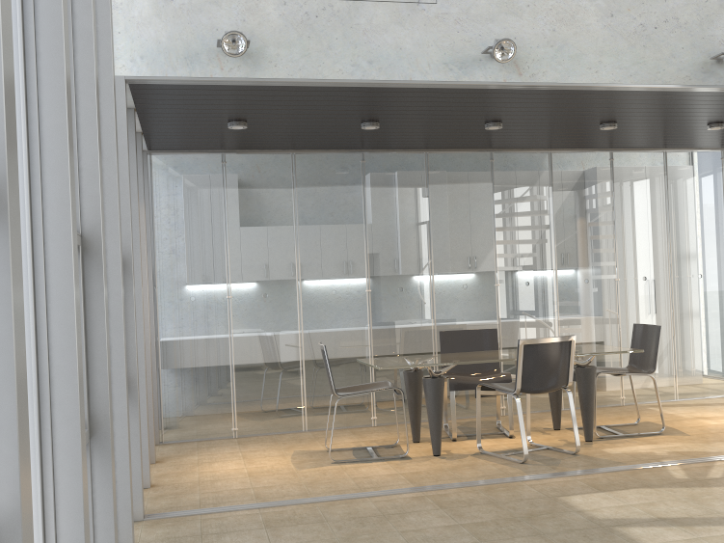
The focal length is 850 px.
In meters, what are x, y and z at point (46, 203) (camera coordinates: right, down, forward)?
(-0.92, -0.20, 2.56)

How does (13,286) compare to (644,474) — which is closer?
(13,286)

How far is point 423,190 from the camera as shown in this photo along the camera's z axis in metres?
8.52

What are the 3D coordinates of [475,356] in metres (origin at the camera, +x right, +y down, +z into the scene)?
(0.95, 0.71, 7.11)

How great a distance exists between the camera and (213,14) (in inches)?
212

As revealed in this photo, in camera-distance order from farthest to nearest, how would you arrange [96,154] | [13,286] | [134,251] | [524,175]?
[524,175] → [134,251] → [96,154] → [13,286]

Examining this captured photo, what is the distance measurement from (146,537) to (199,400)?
3182 millimetres

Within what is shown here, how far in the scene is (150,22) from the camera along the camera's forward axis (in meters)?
5.32

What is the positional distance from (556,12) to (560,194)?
3188 millimetres

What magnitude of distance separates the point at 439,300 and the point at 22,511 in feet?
22.9

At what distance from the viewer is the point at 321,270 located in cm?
828

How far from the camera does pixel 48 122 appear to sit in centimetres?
257

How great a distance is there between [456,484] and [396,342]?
111 inches

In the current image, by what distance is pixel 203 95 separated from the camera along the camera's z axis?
19.2ft

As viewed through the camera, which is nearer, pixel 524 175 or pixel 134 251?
pixel 134 251

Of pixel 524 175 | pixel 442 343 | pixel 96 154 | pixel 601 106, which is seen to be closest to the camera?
pixel 96 154

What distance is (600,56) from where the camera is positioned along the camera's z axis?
591 cm

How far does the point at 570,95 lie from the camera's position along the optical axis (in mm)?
6242

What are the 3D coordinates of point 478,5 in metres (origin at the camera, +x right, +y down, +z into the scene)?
(0.79, -1.79, 5.74)

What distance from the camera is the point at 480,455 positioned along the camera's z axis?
6.64 metres

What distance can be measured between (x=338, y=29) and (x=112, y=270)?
7.39ft

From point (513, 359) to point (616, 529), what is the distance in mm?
2362

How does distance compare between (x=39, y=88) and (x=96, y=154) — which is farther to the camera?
(x=96, y=154)
